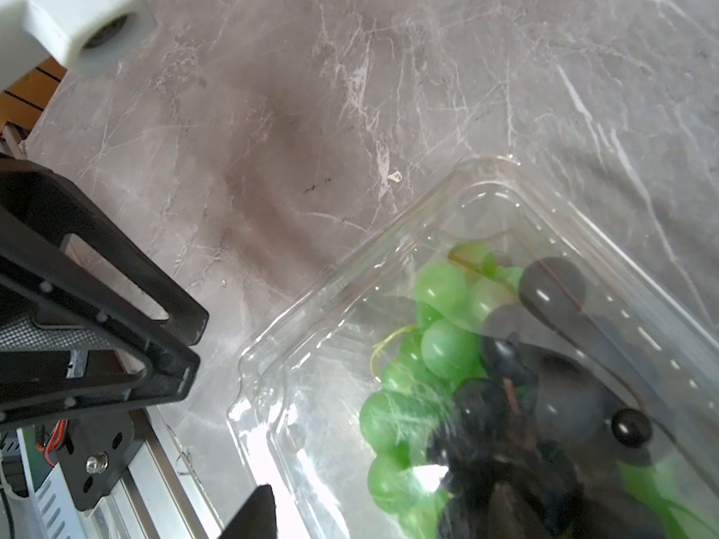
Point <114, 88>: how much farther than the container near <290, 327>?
about 15.4 cm
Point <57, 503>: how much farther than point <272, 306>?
about 5.1 cm
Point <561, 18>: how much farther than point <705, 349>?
about 5.4 cm
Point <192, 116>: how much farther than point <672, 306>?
about 17.1 cm
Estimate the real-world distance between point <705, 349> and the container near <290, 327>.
about 18.9 cm
